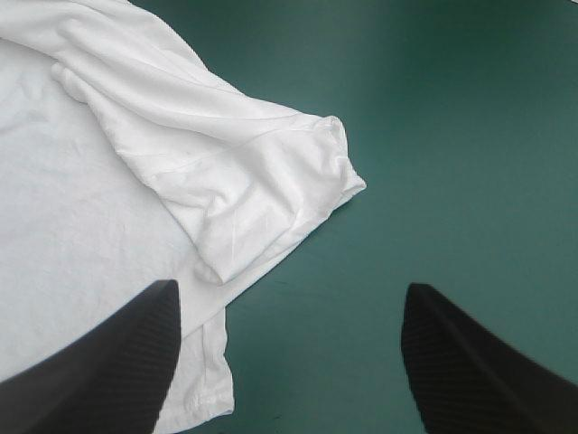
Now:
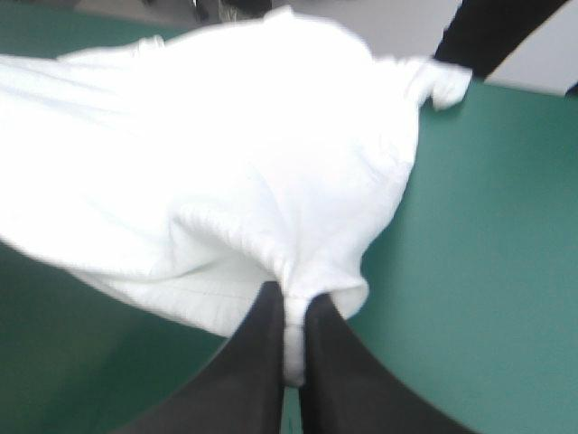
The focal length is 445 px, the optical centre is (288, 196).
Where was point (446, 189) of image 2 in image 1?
[369, 15]
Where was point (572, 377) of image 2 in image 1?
[447, 141]
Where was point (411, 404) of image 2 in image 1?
on the gripper
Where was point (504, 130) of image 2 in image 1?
out of view
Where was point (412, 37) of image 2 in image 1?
out of view
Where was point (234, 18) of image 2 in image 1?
out of view
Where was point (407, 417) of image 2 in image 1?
on the gripper
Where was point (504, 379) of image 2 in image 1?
[403, 141]
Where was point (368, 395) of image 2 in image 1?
on the gripper
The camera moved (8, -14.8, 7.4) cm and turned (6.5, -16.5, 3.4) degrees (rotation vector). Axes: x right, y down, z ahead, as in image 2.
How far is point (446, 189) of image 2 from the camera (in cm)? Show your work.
Match in image 1: (369, 15)
Lens distortion: small
With the camera's turn undone = (369, 15) rotated by (-6.5, 16.5, -3.4) degrees = (496, 49)
Parallax in y = 49 - 189 = -140 px
Pixels from centre = 49 - 196 = -147 px
Depth = (focal length * move down - pixels from centre * move ahead) / parallax = (445 * (-14.8) - (-147) * 7.4) / (-140) = (-6586 - (-1087.8)) / (-140) = -5498.2 / (-140) = 39.3 cm
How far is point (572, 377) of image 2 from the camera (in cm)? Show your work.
Match in image 1: (447, 141)
Lens distortion: small
With the camera's turn undone = (447, 141) rotated by (-6.5, 16.5, -3.4) degrees = (608, 172)
Parallax in y = 172 - 377 = -205 px
Pixels from centre = 172 - 196 = -24 px
Depth = (focal length * move down - pixels from centre * move ahead) / parallax = (445 * (-14.8) - (-24) * 7.4) / (-205) = (-6586 - (-177.6)) / (-205) = -6408.4 / (-205) = 31.3 cm
